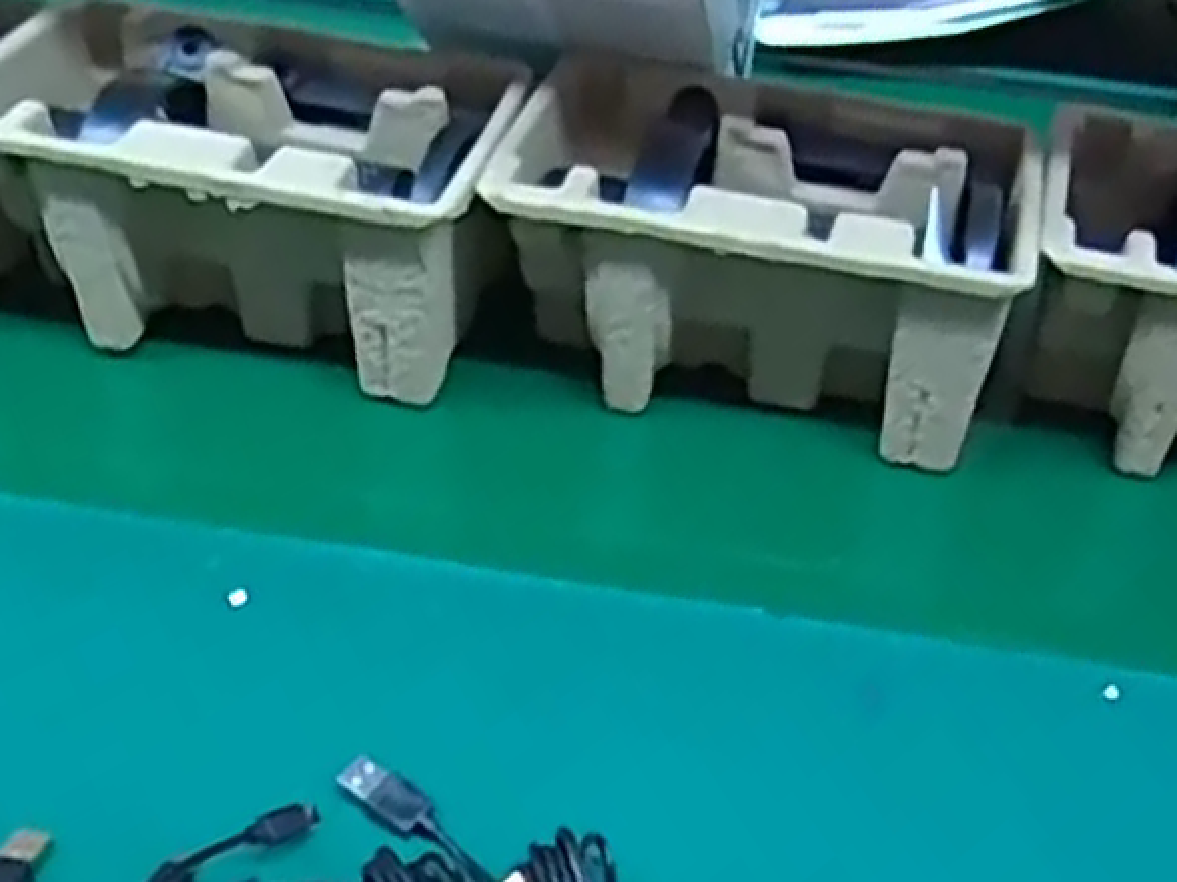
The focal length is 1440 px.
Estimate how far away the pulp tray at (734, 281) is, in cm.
64.4
